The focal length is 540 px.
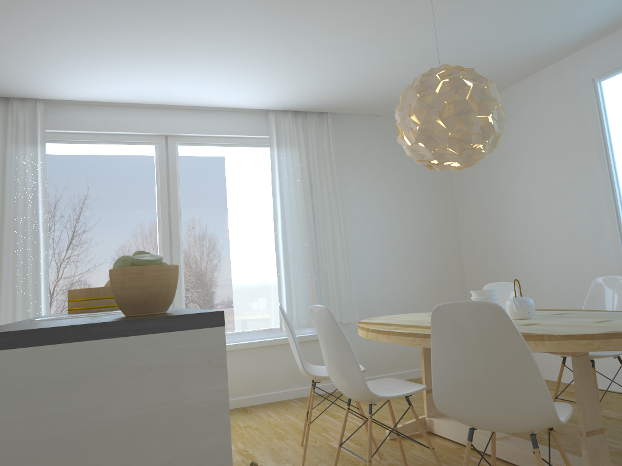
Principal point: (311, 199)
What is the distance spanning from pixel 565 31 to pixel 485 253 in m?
2.35

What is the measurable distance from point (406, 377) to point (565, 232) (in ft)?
6.76

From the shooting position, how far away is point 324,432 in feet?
12.0

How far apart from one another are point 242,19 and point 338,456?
8.55 feet

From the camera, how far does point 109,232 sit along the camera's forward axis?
464cm

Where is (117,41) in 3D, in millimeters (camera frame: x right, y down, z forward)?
(-1289, -1051, 3582)

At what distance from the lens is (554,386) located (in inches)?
176

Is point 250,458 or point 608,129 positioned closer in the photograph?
point 250,458

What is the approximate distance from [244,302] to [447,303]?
10.9ft

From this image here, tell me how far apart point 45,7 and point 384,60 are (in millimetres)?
2418

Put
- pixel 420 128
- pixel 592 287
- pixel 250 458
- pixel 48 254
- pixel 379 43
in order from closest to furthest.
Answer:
pixel 420 128
pixel 250 458
pixel 592 287
pixel 379 43
pixel 48 254

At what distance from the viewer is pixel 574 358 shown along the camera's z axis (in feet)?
7.94

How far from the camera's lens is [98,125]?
15.3 feet

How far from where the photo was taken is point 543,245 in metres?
4.78

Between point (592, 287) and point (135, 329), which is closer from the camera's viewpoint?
point (135, 329)

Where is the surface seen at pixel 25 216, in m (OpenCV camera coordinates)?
(-2.26, 0.14, 4.26)

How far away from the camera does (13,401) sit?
1188mm

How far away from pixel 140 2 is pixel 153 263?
6.98ft

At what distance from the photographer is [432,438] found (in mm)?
3333

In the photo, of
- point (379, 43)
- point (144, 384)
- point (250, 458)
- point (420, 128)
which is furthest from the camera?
point (379, 43)

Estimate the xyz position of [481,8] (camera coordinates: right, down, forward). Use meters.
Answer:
(1.13, -1.26, 3.55)

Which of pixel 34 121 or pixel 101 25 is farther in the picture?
pixel 34 121

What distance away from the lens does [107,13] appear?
10.6 feet
